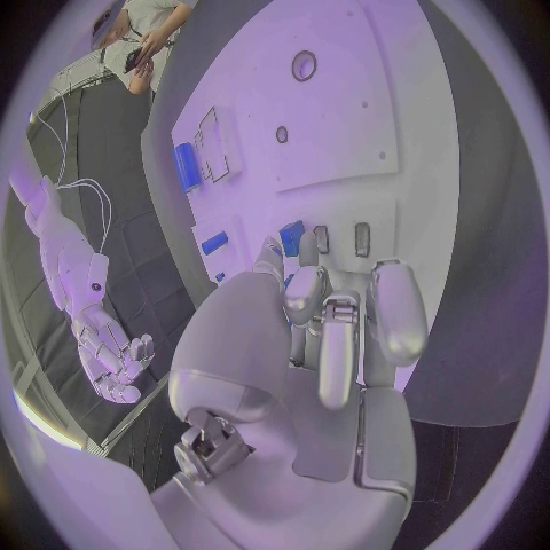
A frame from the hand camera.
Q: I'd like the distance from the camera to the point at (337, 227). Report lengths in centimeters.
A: I'd estimate 12.6 cm.
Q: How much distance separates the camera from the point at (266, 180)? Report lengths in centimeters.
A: 15.5 cm from the camera.
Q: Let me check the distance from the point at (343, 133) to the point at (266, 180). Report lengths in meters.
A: 0.088 m
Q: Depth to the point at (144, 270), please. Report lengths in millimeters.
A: It's roughly 862 mm from the lens.
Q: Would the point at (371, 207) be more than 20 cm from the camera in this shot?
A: No
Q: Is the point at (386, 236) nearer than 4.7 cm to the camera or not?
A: No
